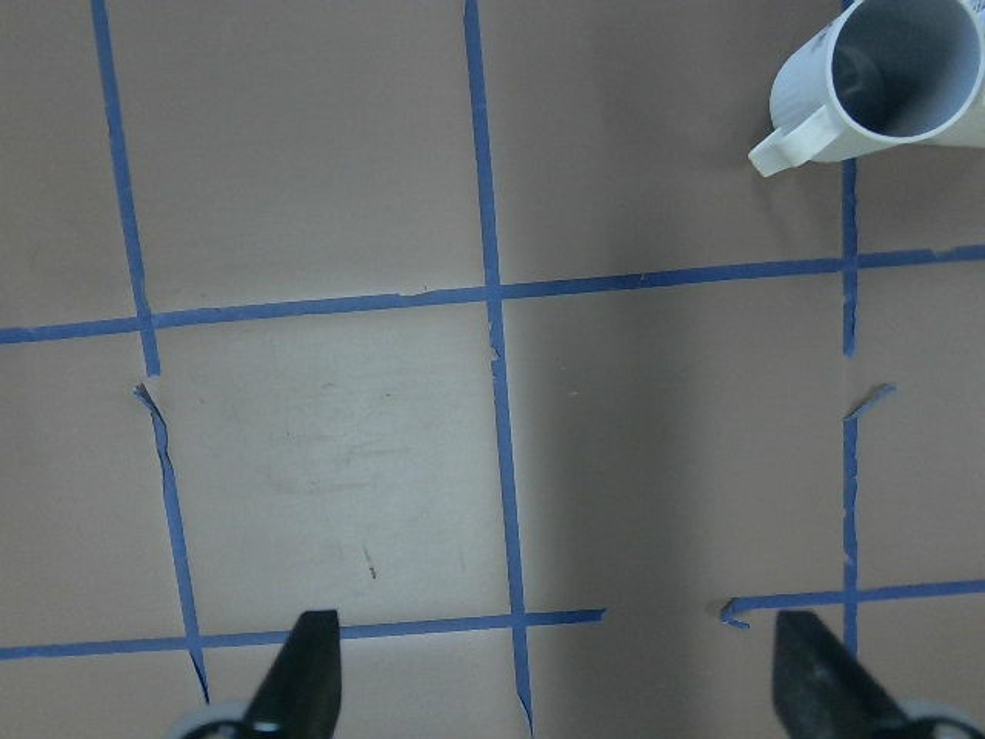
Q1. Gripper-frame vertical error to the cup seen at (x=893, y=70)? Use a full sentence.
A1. The gripper's vertical error to the cup seen at (x=893, y=70), expressed in its own frame, is 21.3cm up.

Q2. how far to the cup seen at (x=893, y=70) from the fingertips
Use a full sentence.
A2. Distance from the claw tips to the cup seen at (x=893, y=70) is estimated at 44.3cm.

